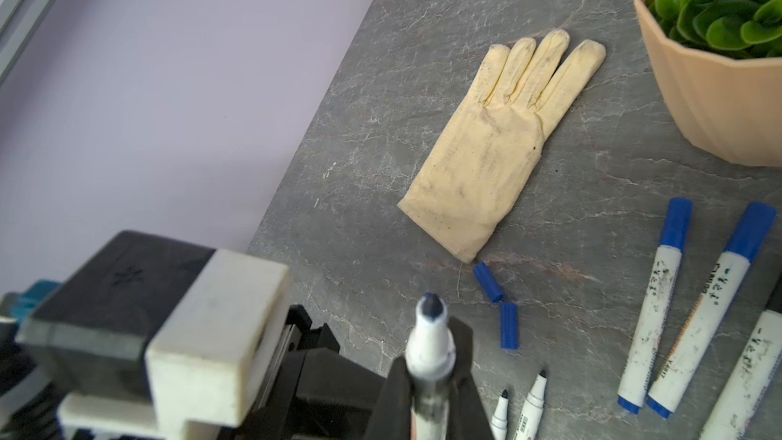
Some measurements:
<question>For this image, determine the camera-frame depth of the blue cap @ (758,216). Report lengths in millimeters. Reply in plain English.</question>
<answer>From the viewpoint of this photo, the blue cap @ (758,216) is 193mm away.</answer>
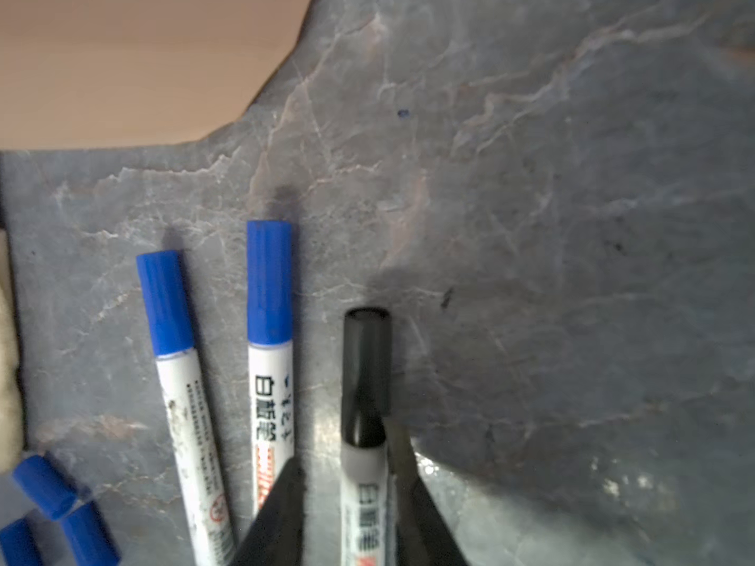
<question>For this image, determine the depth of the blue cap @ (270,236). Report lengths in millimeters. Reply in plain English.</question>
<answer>From the viewpoint of this photo, the blue cap @ (270,236) is 101mm away.</answer>
